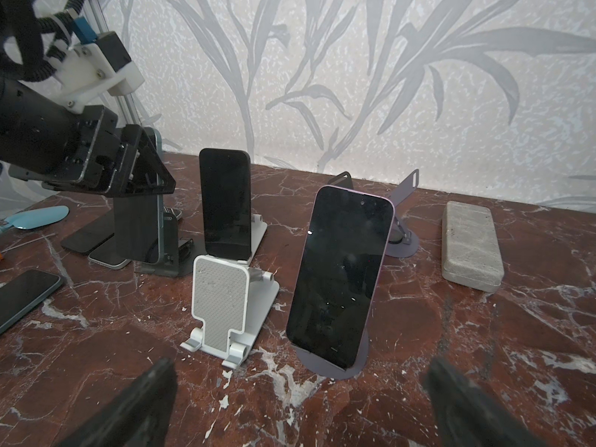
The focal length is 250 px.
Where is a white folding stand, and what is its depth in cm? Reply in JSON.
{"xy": [233, 289], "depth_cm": 25.0}
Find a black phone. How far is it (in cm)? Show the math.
Pixel: (350, 222)
Endpoints: (318, 355), (358, 192)
Size in pixels = √((358 - 318)² + (355 - 192)²) = 168 px
True size ≈ 14.3 cm
Distance = focal length · true size / size in pixels = 250 · 14.3 / 168 = 21.3 cm
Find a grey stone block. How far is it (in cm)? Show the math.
Pixel: (472, 264)
Endpoints: (442, 246), (498, 247)
Size in pixels = √((498 - 442)² + (247 - 246)²) = 56 px
True size ≈ 7.6 cm
Distance = focal length · true size / size in pixels = 250 · 7.6 / 56 = 33.9 cm
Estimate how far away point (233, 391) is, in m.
0.250
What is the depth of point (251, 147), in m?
0.701
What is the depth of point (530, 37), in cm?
41.3
